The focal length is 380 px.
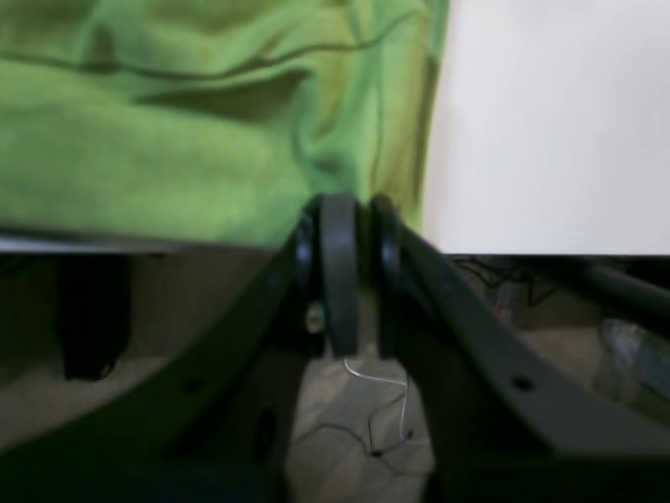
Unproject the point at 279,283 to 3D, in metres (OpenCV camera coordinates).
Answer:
(-0.012, 0.007, 0.085)

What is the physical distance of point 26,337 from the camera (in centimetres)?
86.7

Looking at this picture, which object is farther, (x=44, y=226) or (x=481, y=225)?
(x=481, y=225)

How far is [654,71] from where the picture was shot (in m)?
0.160

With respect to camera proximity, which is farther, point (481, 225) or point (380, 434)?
point (380, 434)

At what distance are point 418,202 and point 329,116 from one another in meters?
0.049

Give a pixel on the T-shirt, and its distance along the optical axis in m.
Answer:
(124, 139), 0.117 m

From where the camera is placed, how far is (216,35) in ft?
0.371

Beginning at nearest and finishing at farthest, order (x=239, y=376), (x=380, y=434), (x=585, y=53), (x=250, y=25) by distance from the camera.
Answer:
(x=239, y=376) < (x=250, y=25) < (x=585, y=53) < (x=380, y=434)

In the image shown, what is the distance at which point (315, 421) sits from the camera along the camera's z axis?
45.24 inches

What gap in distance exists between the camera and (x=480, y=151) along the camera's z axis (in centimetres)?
15.1

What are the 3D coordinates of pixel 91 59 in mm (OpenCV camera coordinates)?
(-66, -53, 109)

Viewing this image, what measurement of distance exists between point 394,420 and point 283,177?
49.81 inches

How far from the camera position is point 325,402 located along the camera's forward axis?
1.135 meters

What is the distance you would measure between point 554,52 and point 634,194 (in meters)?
0.085

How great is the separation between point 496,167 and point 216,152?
0.109 metres

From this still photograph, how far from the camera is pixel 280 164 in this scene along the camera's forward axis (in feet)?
0.418

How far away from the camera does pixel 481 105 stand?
0.145 metres
